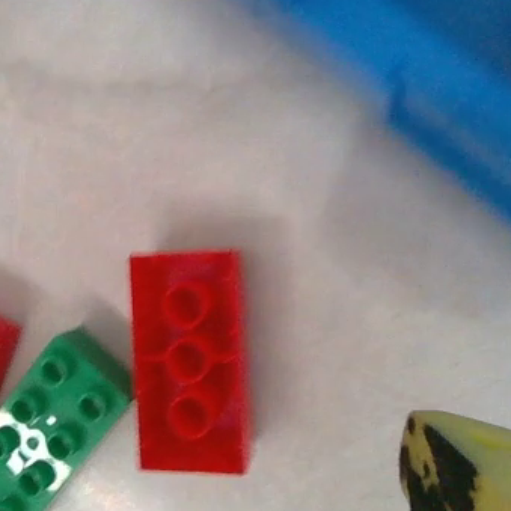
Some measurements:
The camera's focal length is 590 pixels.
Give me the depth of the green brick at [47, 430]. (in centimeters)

18.6 centimeters

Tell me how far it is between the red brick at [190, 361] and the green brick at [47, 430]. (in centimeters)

5.2 centimeters

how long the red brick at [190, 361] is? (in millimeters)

64 millimeters

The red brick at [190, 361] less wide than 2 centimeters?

No

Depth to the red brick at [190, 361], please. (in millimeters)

175 millimeters

